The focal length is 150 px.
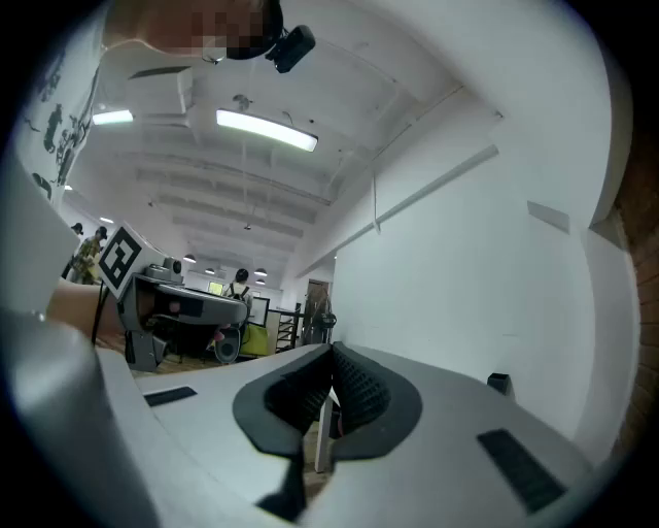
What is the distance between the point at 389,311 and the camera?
1275mm

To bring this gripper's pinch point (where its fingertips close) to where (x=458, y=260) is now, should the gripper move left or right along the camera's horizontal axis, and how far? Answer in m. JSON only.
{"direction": "right", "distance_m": 0.816}

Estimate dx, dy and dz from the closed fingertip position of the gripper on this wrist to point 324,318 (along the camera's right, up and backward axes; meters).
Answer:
(-0.061, -0.524, -1.540)

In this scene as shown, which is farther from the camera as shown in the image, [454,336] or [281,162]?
[281,162]

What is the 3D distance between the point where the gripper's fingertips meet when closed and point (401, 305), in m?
1.250

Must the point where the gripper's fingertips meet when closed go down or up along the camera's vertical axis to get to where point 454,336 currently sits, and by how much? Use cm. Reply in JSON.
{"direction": "down", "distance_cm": 37.1}

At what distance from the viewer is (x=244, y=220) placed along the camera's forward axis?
417.5cm

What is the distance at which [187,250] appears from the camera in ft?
15.467

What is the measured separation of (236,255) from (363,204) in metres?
5.162

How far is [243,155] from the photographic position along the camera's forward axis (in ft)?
6.756

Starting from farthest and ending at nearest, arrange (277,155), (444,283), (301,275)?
(301,275) > (277,155) > (444,283)

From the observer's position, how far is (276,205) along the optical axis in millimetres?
3955

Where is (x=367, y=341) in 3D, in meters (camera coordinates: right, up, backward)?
(0.353, -0.753, -1.423)

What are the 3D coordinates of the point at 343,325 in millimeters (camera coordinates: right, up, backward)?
(155, -761, -1894)

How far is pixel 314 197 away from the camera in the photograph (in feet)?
10.307

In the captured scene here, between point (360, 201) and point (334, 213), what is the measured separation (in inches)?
39.02

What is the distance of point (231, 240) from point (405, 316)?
5.781 m

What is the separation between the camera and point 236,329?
180 millimetres

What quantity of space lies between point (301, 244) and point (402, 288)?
4360 mm

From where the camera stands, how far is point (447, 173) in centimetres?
92.2

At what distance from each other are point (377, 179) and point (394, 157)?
14.15 inches

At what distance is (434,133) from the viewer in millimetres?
1035

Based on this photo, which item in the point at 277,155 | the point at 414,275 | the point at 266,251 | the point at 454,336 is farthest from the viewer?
the point at 266,251

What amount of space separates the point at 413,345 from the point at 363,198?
1859 millimetres

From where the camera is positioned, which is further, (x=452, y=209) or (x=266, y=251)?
(x=266, y=251)

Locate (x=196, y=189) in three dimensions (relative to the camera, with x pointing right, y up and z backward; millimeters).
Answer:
(-3464, 1949, -3027)

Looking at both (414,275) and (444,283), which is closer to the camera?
(444,283)
